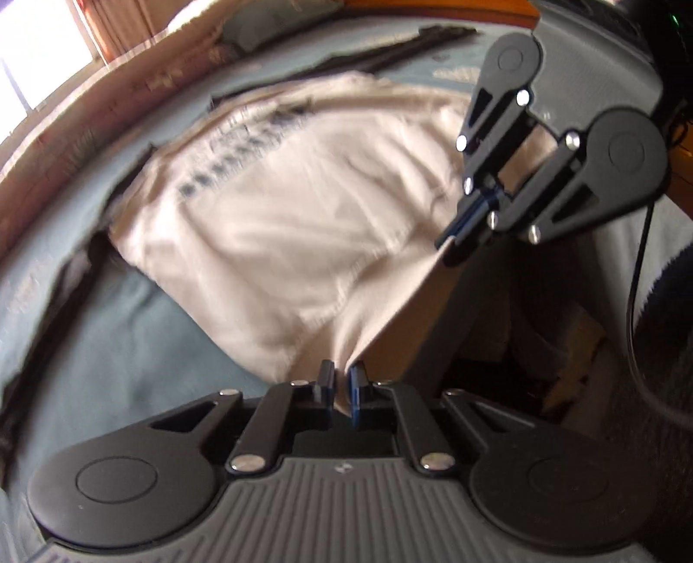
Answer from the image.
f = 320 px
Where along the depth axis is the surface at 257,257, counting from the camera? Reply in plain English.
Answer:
From the viewpoint of this photo, the surface at 257,257 is 24.2 centimetres away.
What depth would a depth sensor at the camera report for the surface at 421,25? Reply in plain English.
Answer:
The estimated depth of the surface at 421,25 from the camera is 65.8 centimetres.
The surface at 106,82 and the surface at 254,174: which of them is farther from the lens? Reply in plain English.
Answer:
Of the two, the surface at 106,82 and the surface at 254,174, the farther is the surface at 106,82.
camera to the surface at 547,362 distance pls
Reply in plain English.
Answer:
The surface at 547,362 has a depth from the camera of 40.8 centimetres.
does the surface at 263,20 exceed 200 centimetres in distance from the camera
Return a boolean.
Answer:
False
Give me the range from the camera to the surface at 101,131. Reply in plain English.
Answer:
The surface at 101,131 sits 68.1 centimetres from the camera.
